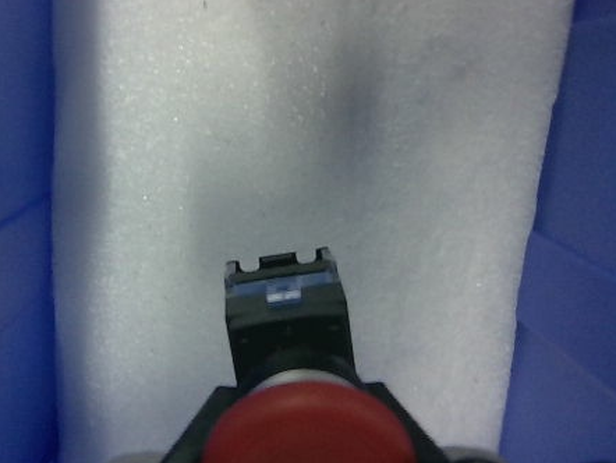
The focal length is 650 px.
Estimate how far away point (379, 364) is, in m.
0.23
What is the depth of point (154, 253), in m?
0.22
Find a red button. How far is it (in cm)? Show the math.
Location: (305, 451)
Edge pixels: (204, 451), (413, 451)
Apparent size = 413 - 204 = 209 px
Physical size ~ 3.6 cm
Depth = focal length * physical size / apparent size = 650 * 3.6 / 209 = 11.2 cm
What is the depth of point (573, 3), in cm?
21.0
